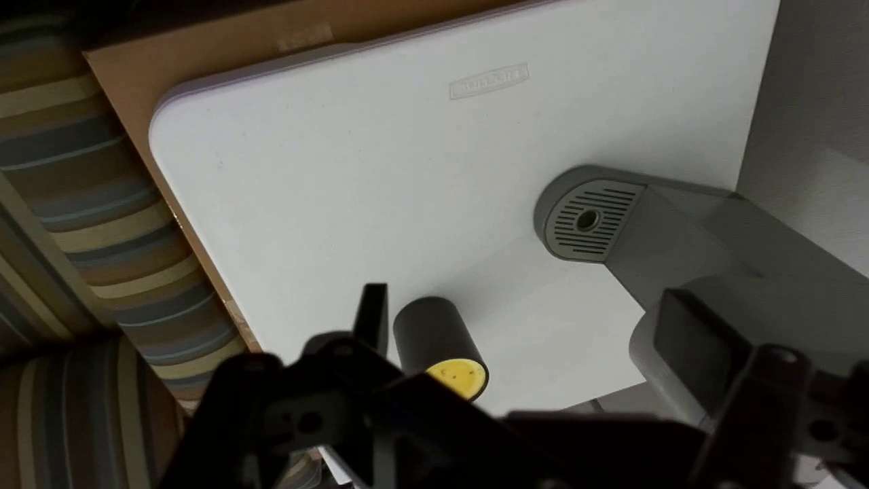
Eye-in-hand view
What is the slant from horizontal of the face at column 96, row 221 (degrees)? 3 degrees
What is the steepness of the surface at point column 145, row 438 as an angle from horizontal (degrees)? 56 degrees
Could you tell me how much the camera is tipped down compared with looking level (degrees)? 53 degrees
